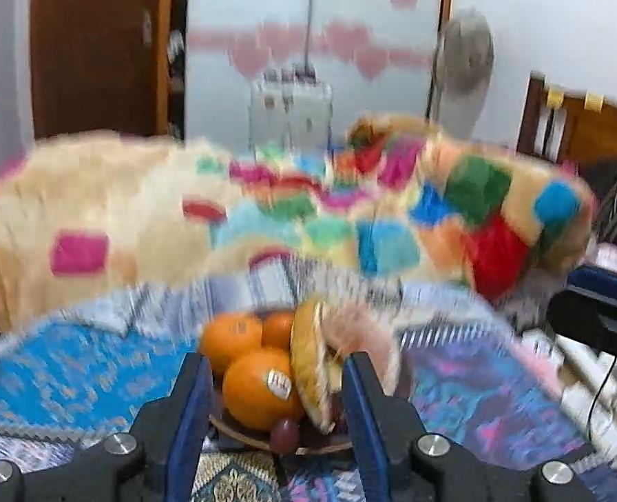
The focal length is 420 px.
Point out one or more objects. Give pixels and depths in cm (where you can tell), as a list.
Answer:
- dark grape [285, 434]: 26.8 cm
- colourful patchwork blanket [278, 220]
- peeled pomelo wedge [312, 365]: 27.8 cm
- dark plate [240, 432]: 28.8 cm

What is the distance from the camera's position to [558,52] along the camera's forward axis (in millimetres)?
1381

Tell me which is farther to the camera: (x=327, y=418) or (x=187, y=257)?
(x=187, y=257)

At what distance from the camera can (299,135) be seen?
5.902 feet

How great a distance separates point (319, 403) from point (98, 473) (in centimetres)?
21.7

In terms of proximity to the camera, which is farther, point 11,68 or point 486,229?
point 11,68

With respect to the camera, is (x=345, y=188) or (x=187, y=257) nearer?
(x=187, y=257)

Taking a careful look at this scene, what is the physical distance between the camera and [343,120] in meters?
2.192

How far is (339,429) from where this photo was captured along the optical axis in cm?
30.3

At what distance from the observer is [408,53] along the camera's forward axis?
211.0 centimetres

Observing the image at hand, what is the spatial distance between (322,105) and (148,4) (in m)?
1.373

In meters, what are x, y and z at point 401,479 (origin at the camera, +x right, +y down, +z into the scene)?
(0.019, 0.044, 0.073)

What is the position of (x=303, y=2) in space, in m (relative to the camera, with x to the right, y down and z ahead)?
(-0.007, -1.246, 1.870)

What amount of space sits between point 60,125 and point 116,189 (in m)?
2.089

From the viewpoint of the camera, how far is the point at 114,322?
47.7cm

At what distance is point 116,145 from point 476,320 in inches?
34.56

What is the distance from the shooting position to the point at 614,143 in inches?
46.54

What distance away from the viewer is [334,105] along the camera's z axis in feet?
7.061
